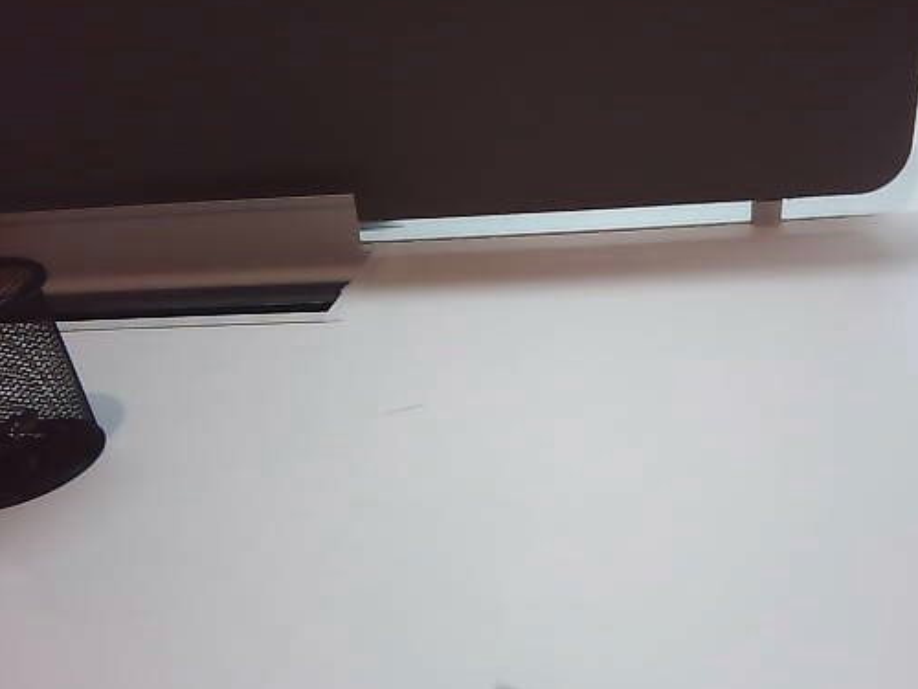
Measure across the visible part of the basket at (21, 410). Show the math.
Physical size ≈ 11.5 cm
Edge pixels: (36, 263), (36, 496)
Size in pixels = 496 - 263 = 233 px
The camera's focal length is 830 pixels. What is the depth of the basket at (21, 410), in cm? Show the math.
Depth = focal length × physical size / size in pixels = 830 × 11.5 / 233 = 41.0 cm
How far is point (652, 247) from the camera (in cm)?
64.6
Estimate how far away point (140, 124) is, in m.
0.65
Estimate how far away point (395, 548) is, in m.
0.36
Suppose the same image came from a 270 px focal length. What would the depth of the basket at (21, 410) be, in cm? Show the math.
Depth = focal length × physical size / size in pixels = 270 × 11.5 / 233 = 13.3 cm
